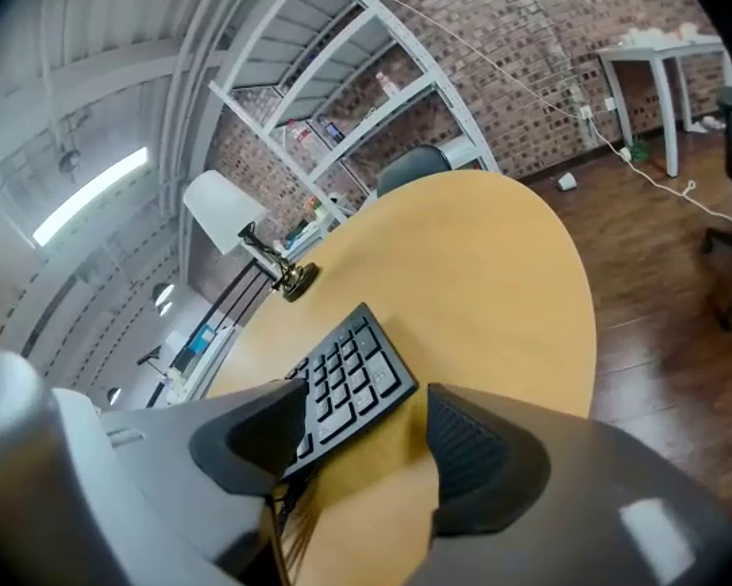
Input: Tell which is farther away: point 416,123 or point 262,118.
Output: Point 262,118.
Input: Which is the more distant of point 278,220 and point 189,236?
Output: Point 189,236.
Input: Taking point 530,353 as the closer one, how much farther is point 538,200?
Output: 0.07 m.
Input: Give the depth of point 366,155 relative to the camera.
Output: 1.52 m.
